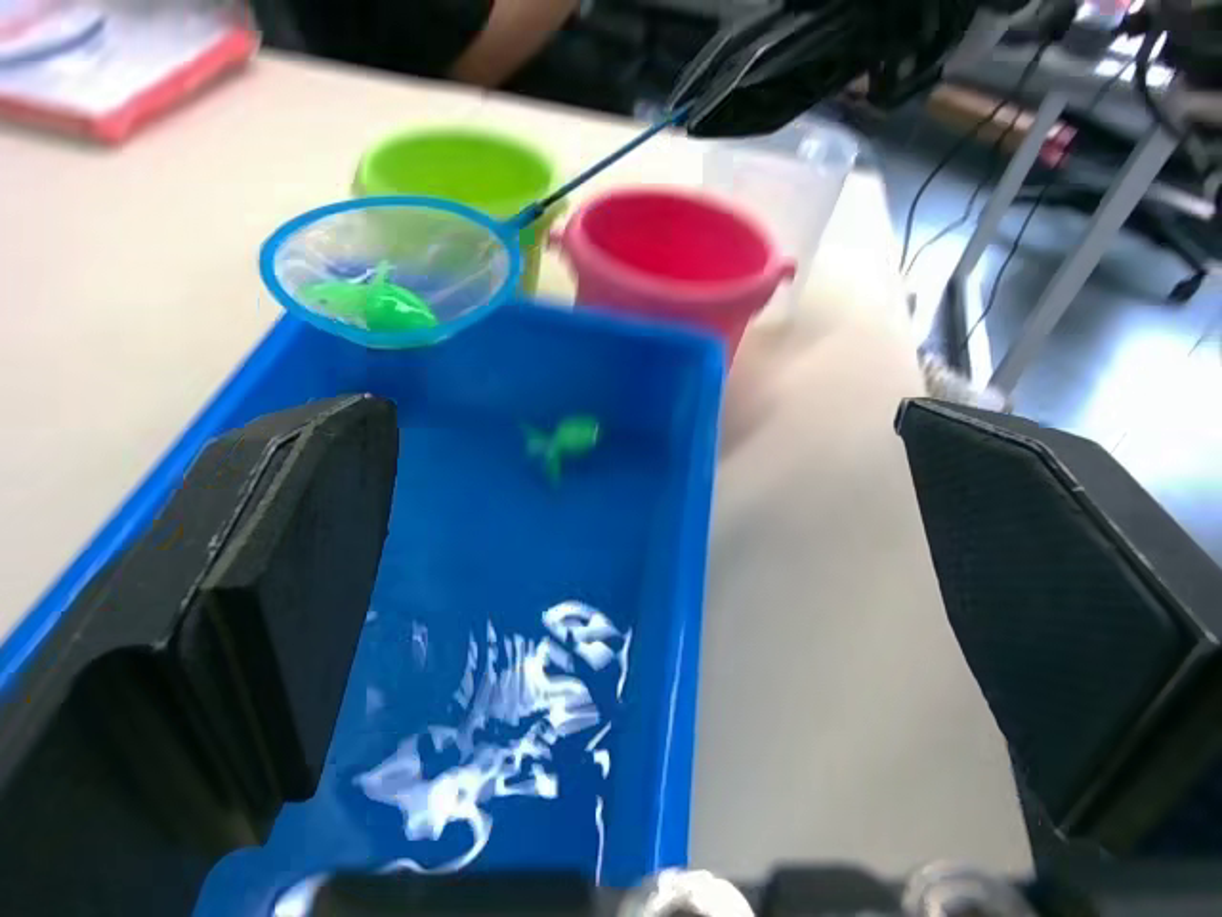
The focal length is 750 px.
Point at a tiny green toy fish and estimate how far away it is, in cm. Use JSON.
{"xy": [575, 434], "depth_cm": 36.7}
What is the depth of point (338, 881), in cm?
4.6
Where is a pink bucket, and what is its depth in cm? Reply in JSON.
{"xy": [655, 253], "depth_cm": 42.8}
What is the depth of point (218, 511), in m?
0.064
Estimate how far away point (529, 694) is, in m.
0.277
